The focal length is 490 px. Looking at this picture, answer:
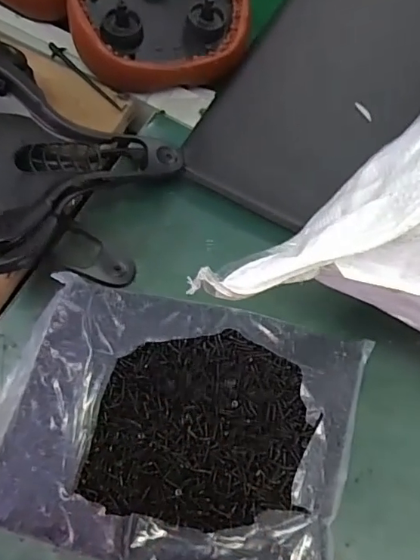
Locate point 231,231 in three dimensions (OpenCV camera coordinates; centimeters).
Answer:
(2.1, -4.8, 48.7)

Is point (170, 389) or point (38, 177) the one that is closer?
point (170, 389)

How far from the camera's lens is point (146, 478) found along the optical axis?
375mm

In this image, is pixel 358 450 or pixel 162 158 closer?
pixel 358 450

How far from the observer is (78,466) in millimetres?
360

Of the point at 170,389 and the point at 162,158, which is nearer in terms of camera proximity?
the point at 170,389

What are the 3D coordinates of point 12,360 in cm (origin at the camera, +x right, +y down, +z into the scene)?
(-17.5, 7.1, 41.6)

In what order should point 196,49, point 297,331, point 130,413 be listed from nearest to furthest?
point 130,413 < point 297,331 < point 196,49

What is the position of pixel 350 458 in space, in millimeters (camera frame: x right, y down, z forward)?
(115, 148, 404)

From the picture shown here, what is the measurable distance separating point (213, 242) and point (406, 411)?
0.761 ft

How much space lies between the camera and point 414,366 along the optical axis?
1.460ft

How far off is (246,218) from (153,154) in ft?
0.362

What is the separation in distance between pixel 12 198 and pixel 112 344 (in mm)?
167

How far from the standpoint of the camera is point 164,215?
486 millimetres

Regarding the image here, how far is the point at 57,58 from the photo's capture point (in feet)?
1.802

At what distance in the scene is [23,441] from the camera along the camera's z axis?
0.372m

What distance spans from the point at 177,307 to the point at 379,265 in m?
0.193

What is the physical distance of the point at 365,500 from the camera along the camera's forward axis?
1.314ft

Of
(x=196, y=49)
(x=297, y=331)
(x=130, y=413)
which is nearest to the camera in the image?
(x=130, y=413)

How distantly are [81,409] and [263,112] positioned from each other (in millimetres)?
412

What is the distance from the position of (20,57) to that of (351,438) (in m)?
0.483

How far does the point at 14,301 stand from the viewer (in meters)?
0.446

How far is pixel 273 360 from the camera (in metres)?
0.402
